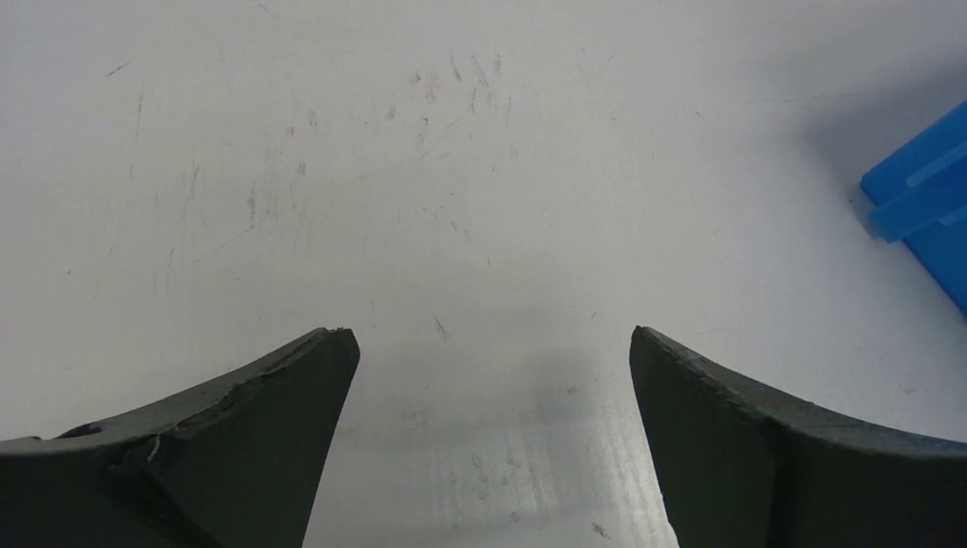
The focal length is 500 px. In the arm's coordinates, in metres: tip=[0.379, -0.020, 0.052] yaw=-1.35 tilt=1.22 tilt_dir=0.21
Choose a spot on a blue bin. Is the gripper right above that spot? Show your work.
Blue bin: pixel (915, 187)
Going straight down, the gripper lands at: (482, 370)
Error right in the image ≈ 0.186 m
Error up in the image ≈ 0.075 m
Image right, in the arm's axes = (cos(yaw), sin(yaw)) = (cos(-1.35), sin(-1.35)) = (0.219, -0.976)
Image up, in the arm's axes = (-sin(yaw), cos(yaw)) = (0.976, 0.219)
Move = error right * image right + error up * image up = 0.186 * (0.219, -0.976) + 0.075 * (0.976, 0.219) = (0.114, -0.165) m
New position = tip + move = (0.379, -0.020) + (0.114, -0.165) = (0.493, -0.185) m
Distance to move = sqrt(0.114^2 + (-0.165)^2) = 0.201 m
Lined up (within 0.02 m)? 0.201 >= 0.02, so no
